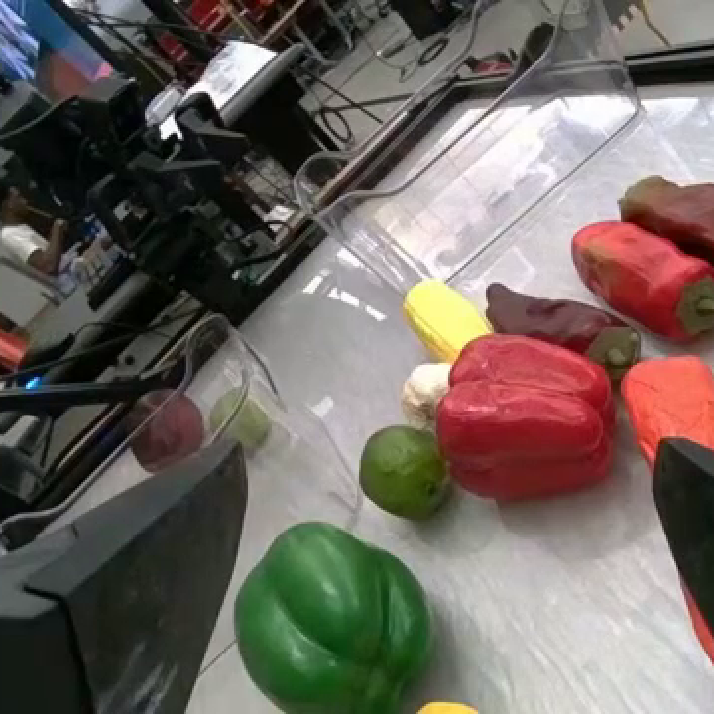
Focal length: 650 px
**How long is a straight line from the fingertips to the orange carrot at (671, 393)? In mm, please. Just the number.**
170

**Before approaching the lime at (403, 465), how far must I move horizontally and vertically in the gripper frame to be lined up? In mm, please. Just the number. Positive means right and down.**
[-3, +107]

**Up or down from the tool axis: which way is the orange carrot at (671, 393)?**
down

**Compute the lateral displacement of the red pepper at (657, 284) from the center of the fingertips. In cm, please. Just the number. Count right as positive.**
+11.4

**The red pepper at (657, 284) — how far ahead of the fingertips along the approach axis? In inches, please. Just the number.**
7.7

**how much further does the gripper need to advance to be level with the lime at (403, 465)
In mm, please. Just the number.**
189

